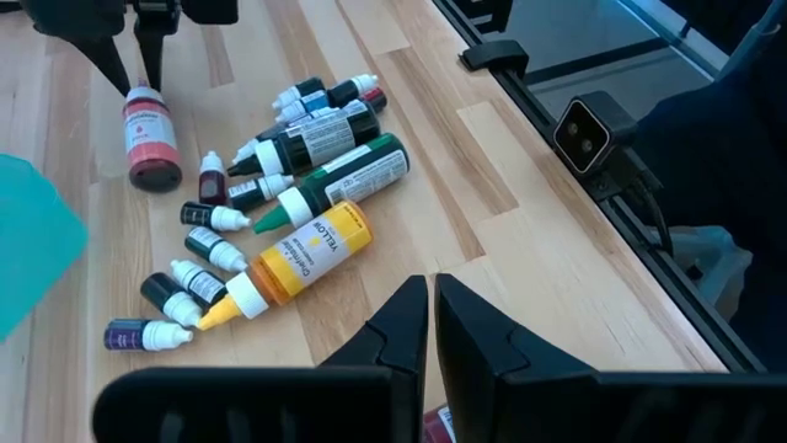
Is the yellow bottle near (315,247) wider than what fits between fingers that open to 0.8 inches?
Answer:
yes
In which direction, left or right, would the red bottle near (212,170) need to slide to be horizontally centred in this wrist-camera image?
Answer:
right
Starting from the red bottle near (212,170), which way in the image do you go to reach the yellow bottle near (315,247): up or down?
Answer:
down
